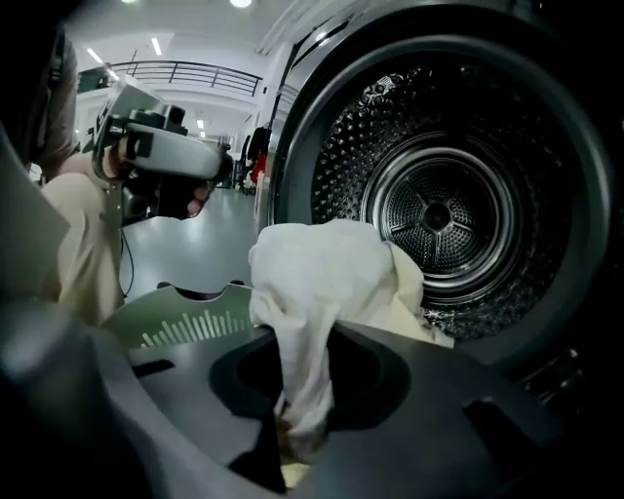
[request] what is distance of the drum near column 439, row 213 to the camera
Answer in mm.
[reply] around 406 millimetres
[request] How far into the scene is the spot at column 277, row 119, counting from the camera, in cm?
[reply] around 25.1 centimetres
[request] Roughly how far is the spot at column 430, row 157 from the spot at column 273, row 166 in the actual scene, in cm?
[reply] around 53.2 centimetres
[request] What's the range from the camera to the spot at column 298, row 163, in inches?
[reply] around 10.1 inches
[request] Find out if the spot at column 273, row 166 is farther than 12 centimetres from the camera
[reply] yes
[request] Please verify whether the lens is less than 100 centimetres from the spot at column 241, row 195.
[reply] no
